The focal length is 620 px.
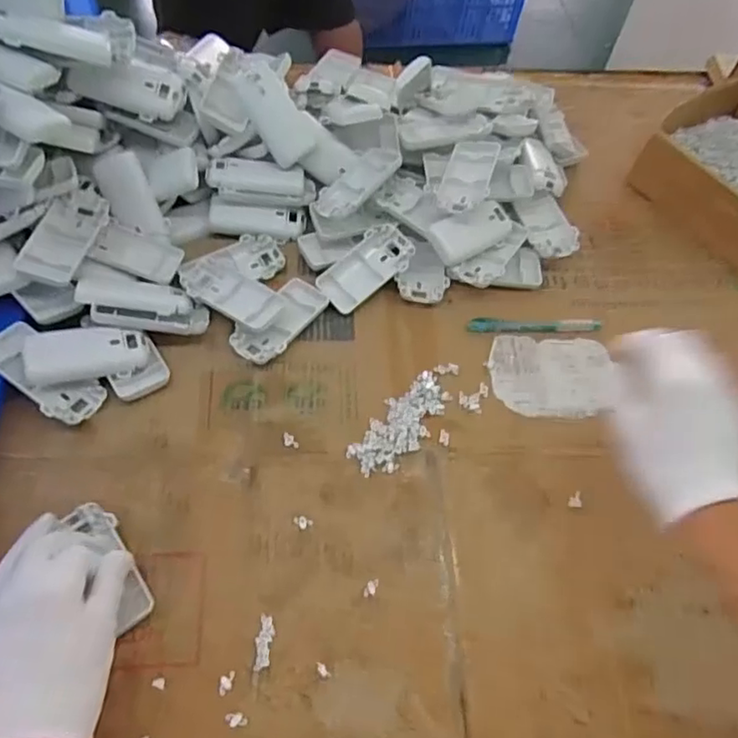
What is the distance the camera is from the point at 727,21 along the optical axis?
100.1cm

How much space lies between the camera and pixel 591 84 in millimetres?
790

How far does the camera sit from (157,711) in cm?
41.4

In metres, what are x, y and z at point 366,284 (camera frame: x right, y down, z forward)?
(-0.002, -0.078, 0.578)

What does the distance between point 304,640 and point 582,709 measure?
0.200 meters

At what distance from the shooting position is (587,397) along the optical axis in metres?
0.548

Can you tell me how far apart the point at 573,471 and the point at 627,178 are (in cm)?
36.8

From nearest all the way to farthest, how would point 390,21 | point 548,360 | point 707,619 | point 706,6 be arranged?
point 707,619 → point 548,360 → point 706,6 → point 390,21

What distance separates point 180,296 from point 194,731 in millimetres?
340

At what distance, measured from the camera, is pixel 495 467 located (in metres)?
0.514

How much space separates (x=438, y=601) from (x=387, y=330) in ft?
0.785

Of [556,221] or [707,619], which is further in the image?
[556,221]

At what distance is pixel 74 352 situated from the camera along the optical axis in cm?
50.7

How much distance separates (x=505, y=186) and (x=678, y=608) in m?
0.412

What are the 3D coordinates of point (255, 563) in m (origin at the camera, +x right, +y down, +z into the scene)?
(-0.085, 0.146, 0.466)

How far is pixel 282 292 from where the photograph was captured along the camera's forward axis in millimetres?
575

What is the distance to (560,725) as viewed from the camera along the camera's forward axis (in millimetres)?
426

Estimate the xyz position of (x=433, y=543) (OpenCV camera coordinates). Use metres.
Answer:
(0.049, 0.134, 0.478)

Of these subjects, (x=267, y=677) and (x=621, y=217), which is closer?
(x=267, y=677)

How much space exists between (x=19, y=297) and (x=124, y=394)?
0.119 metres

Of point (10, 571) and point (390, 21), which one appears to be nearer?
point (10, 571)

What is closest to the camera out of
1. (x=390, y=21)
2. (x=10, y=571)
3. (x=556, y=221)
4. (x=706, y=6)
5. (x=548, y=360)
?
(x=10, y=571)

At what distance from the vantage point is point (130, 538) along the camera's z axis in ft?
1.522
